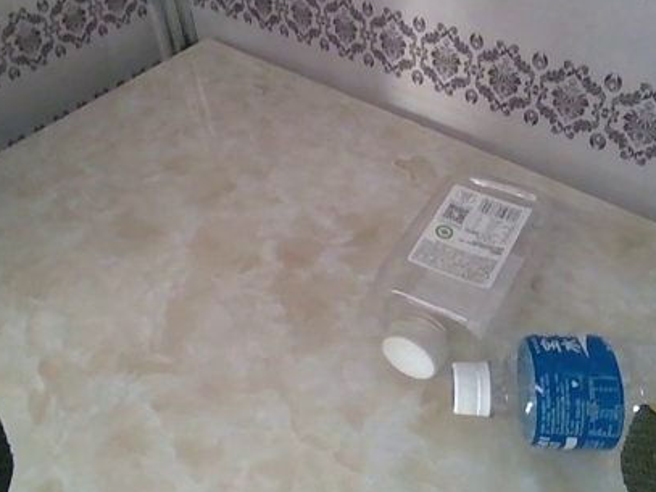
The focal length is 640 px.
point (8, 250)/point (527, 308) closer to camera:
Point (527, 308)
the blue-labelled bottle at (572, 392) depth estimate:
35 centimetres
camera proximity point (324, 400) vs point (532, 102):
Point (324, 400)
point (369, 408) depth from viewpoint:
42 centimetres
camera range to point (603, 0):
45 centimetres
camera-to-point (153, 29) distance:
80 centimetres
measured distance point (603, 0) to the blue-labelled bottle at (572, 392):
28 centimetres
